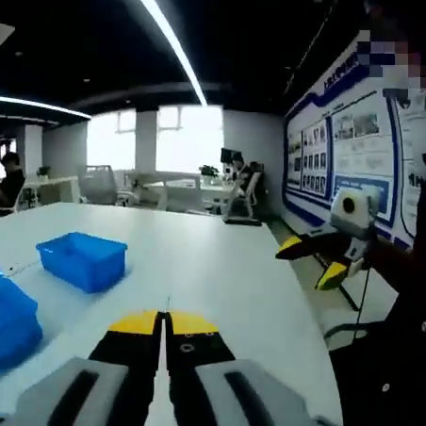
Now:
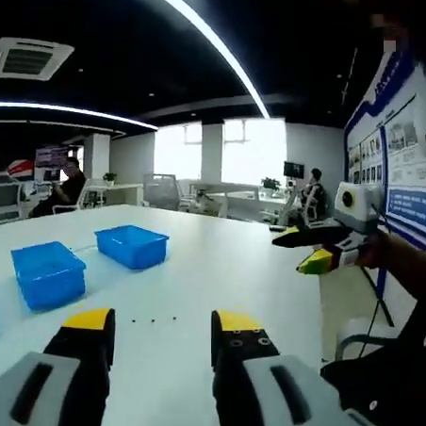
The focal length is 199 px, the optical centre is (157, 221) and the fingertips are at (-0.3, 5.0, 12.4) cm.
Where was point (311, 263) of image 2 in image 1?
[329, 280]
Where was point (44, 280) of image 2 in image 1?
out of view
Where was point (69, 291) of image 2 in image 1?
[24, 340]
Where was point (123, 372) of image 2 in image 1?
out of view
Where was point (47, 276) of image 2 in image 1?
out of view
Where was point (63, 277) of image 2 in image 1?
[13, 325]
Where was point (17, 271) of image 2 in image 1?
out of view
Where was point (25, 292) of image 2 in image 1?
out of view
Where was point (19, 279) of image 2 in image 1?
out of view
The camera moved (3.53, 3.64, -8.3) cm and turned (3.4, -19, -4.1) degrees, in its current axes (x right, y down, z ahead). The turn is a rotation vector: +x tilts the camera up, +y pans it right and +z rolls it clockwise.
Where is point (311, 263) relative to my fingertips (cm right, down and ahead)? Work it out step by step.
In image 1: (329, 280)
Lens distortion: too large to triangulate
Estimated depth: about 17.2 cm
Right of the camera: about 17.5 cm
Down from the camera: about 4.7 cm
Offset = (right, down, depth) - fingertips = (17.5, 4.7, 17.2) - (-0.3, 5.0, 12.4) = (17.8, -0.3, 4.8) cm
If I closed now, would that point be between the fingertips? no
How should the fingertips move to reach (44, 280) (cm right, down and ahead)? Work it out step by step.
In image 1: out of view, so can't triangulate
Estimated depth: about 26.1 cm
Right of the camera: about -17.4 cm
Down from the camera: about 9.0 cm
Offset = (right, down, depth) - fingertips = (-17.4, 9.0, 26.1) - (-0.3, 5.0, 12.4) = (-17.1, 4.0, 13.7) cm
If I closed now, would that point be between the fingertips? no
